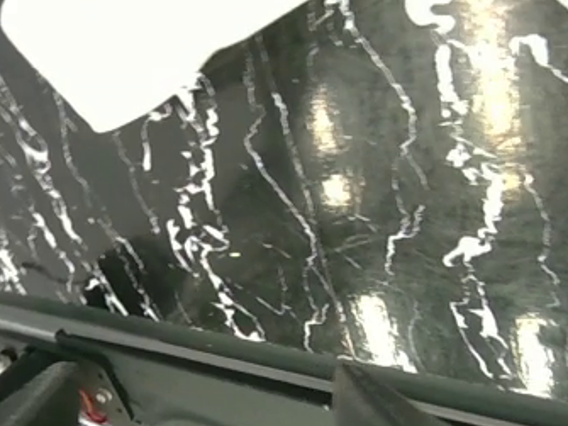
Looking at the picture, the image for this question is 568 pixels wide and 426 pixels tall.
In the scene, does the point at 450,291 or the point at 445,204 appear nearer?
the point at 445,204

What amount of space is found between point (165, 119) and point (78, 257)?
17.4 cm

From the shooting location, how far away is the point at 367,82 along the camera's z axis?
0.885ft

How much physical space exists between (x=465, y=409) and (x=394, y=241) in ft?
0.352

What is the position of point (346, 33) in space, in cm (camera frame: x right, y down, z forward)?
(2.3, -6.7, 26.4)

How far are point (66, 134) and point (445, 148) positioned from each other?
235 mm

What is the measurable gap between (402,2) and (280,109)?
2.91 inches

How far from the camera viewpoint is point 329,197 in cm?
31.1

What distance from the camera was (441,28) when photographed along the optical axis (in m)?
0.243

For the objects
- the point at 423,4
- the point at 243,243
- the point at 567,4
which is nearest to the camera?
the point at 567,4

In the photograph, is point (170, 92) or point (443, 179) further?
point (170, 92)

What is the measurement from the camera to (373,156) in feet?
0.939

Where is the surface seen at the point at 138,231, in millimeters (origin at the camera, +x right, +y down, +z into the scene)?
(-91, 12, 411)

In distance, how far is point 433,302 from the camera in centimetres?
31.0

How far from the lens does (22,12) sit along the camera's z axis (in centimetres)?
30.1

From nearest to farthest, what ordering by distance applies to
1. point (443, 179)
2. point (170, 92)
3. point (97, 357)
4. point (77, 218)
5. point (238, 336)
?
point (443, 179) < point (170, 92) < point (238, 336) < point (77, 218) < point (97, 357)

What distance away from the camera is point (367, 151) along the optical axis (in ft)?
0.941

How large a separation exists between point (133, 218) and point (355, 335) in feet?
0.508

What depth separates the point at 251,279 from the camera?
37.4 centimetres

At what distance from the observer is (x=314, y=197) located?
316mm

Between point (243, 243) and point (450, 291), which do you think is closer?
point (450, 291)

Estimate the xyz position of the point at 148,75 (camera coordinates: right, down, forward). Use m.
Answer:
(-0.059, -0.059, 0.292)

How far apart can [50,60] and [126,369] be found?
28.8 centimetres
